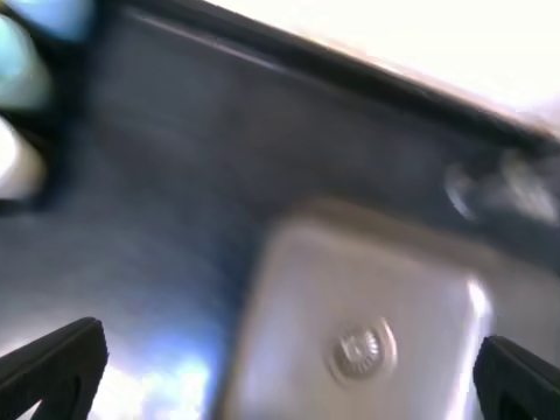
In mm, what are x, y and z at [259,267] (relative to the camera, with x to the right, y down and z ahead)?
(-23, 65, 428)

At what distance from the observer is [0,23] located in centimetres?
34.0

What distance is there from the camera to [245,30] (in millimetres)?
424

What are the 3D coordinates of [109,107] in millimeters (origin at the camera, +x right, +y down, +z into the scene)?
(-186, -111, 422)

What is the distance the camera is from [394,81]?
43.5cm

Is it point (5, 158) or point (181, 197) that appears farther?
point (181, 197)

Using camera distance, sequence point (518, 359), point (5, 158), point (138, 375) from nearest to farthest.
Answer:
point (518, 359) < point (5, 158) < point (138, 375)

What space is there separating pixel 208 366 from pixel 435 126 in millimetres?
393

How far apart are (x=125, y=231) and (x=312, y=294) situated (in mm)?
216

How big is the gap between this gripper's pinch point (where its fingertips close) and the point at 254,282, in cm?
33.4

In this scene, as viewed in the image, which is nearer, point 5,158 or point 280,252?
point 5,158

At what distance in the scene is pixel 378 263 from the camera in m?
0.45

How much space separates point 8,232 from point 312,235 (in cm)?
31.8

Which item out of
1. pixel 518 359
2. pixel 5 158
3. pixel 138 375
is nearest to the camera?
pixel 518 359

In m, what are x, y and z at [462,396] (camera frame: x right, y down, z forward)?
(0.220, 0.224, 0.449)

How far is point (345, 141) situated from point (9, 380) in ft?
1.39

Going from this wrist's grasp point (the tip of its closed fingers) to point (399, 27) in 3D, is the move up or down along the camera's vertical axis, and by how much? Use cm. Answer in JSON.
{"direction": "up", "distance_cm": 21.0}

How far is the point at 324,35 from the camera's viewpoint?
1.324 ft

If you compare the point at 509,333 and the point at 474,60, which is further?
the point at 509,333

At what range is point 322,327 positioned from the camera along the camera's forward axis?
432 millimetres

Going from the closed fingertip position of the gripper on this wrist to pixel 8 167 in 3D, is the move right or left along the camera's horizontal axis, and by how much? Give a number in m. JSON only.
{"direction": "left", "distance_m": 0.232}

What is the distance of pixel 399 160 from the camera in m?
0.47

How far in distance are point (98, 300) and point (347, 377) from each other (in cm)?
28.4

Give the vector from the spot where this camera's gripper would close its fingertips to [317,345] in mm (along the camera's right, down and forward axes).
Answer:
(40, 118, 332)

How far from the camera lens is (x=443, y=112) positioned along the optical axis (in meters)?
0.46

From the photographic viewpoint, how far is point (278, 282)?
0.43m

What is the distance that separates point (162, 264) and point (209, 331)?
89 millimetres
